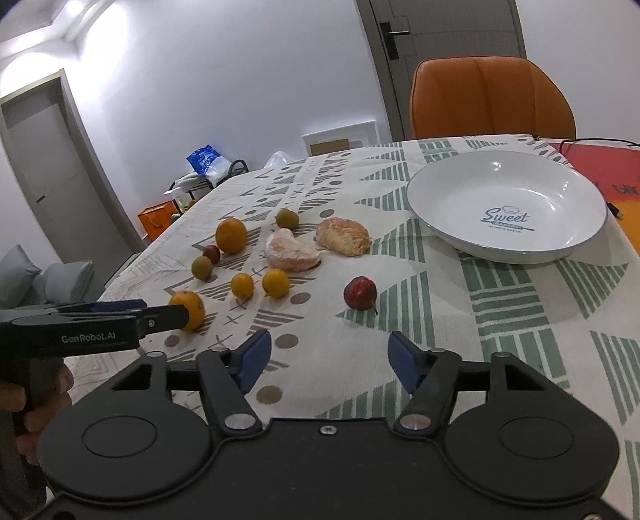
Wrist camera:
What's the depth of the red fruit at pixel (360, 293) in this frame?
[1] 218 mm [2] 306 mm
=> 1
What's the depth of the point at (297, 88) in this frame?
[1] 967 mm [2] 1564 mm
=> 2
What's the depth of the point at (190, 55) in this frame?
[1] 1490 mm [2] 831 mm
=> 1
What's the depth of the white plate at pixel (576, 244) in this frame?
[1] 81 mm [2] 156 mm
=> 2
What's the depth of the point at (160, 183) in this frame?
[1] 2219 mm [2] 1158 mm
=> 1
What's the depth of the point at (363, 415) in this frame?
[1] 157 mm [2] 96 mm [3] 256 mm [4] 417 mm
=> 1
